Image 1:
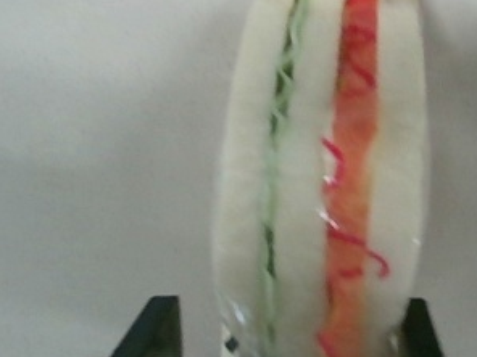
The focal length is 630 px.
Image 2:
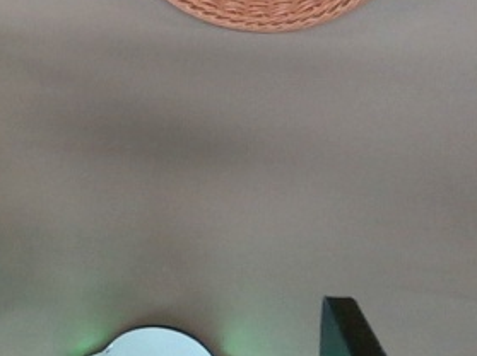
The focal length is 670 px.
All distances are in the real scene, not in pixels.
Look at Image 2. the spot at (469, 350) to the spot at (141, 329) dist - 36.9 centimetres
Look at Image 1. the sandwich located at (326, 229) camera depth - 13.8 centimetres
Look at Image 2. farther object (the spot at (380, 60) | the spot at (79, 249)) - the spot at (79, 249)
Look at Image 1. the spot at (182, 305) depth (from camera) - 23.5 centimetres
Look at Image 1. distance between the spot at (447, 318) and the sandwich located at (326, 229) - 9.9 centimetres
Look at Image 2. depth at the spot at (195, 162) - 70.7 centimetres
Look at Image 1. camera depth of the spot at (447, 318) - 21.3 centimetres
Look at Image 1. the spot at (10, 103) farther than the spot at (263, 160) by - 7.5 centimetres
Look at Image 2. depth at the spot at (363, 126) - 68.1 centimetres
